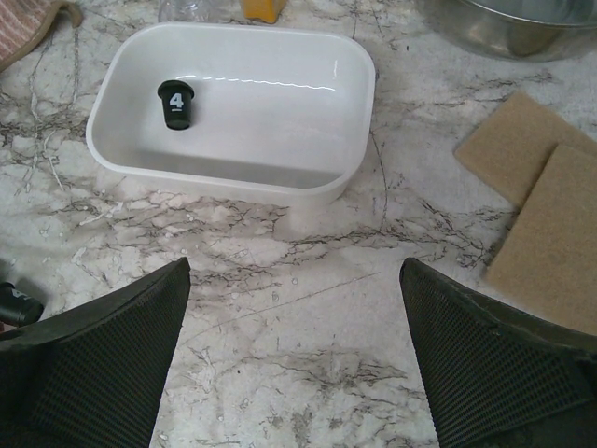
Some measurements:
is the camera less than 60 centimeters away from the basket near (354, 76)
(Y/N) Y
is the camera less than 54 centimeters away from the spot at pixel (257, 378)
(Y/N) Y
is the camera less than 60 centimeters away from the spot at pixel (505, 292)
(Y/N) Y
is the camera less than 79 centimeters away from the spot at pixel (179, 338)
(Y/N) Y
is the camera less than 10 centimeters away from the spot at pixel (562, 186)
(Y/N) N
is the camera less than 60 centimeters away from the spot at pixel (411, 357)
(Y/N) Y
